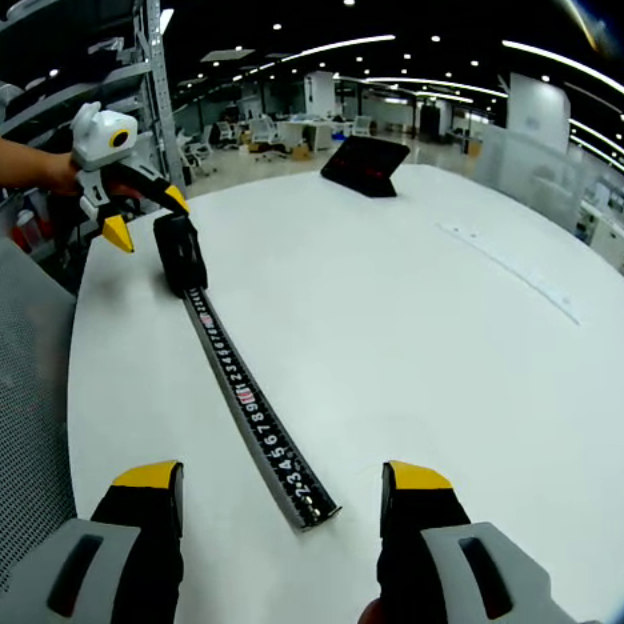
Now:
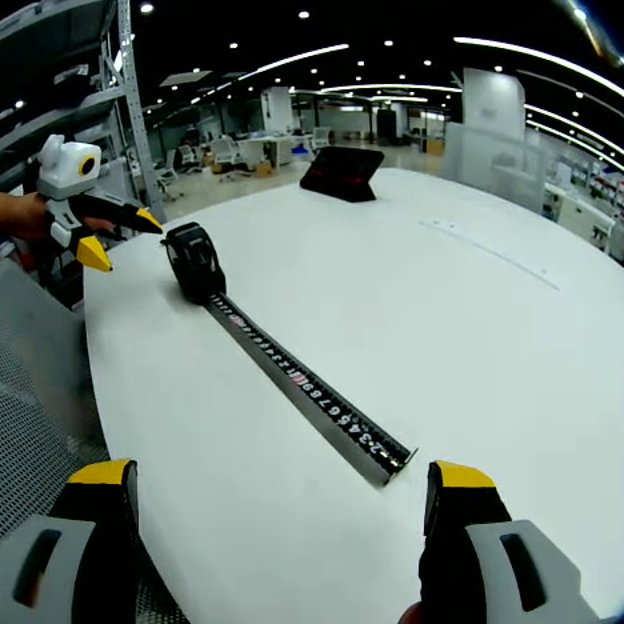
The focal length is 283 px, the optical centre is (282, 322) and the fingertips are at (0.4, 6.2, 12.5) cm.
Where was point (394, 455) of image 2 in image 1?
[319, 504]
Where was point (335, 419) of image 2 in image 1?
[268, 449]
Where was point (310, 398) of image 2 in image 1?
[248, 420]
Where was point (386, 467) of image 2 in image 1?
[304, 515]
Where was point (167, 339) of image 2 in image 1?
[141, 331]
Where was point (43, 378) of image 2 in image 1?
[27, 359]
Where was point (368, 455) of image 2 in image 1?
[290, 498]
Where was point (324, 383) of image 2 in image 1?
[269, 406]
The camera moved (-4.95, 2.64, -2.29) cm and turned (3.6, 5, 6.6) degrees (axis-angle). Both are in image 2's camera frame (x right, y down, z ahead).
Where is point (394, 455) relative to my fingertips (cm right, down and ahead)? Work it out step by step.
Same point in image 1: (319, 504)
Lens distortion: too large to triangulate
Estimated depth ≈ 15.3 cm
Right of the camera ≈ 7.0 cm
Down from the camera ≈ 8.3 cm
Offset = (right, down, depth) - fingertips = (7.0, 8.3, 15.3) - (0.4, 6.2, 12.5) = (6.6, 2.1, 2.8) cm
Would the fingertips close on that exact spot? no
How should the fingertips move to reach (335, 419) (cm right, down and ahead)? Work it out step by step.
Same point in image 1: (268, 449)
Lens distortion: small
With the camera's turn undone = (268, 449) rotated by (-3.6, -5, -6.6) degrees = (259, 474)
Parallax in x = 259 - 335 = -76 px
Pixels from centre = 259 - 282 = -23 px
Depth = (focal length * move right - pixels from centre * move ahead) / parallax = (283 * (-4.95) - (-23) * (-2.29)) / (-76) = (-1400.85 - 52.67) / (-76) = -1453.52 / (-76) = 19.1 cm
Right of the camera ≈ 3.7 cm
Down from the camera ≈ 6.9 cm
Offset = (right, down, depth) - fingertips = (3.7, 6.9, 19.1) - (0.4, 6.2, 12.5) = (3.3, 0.7, 6.6) cm
Would the fingertips close on that exact spot? no
